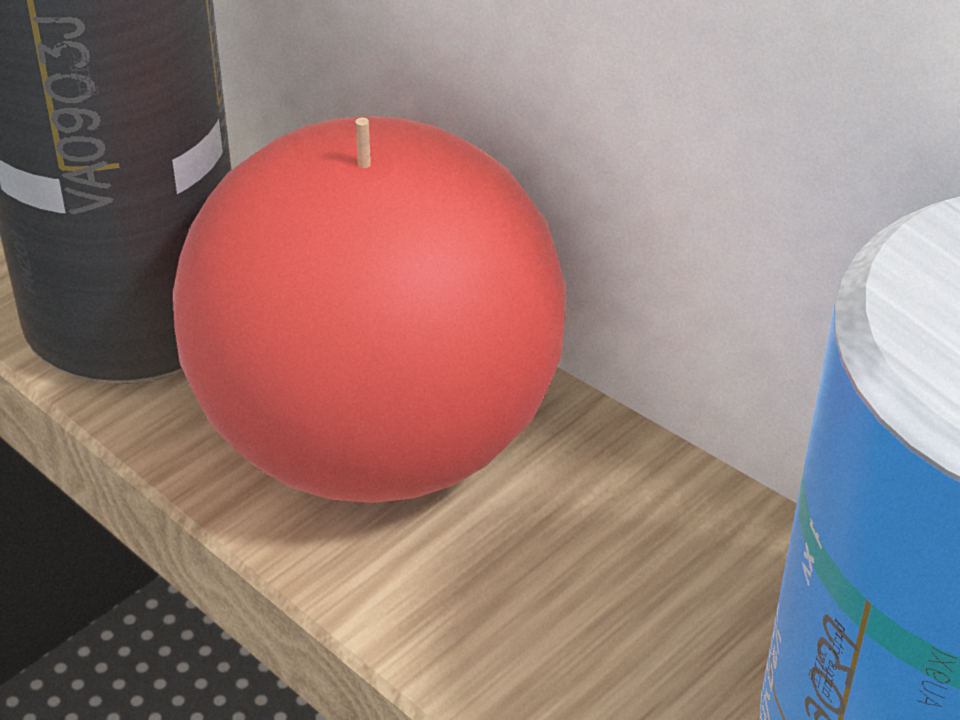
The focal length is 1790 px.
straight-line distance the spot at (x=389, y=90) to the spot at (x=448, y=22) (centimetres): 3
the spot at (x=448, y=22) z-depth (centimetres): 38
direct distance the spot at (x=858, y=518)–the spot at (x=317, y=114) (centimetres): 20
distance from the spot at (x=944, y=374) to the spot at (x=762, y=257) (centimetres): 10
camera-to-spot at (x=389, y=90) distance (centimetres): 41
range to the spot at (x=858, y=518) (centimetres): 27
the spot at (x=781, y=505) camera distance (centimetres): 39
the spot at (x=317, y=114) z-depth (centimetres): 43
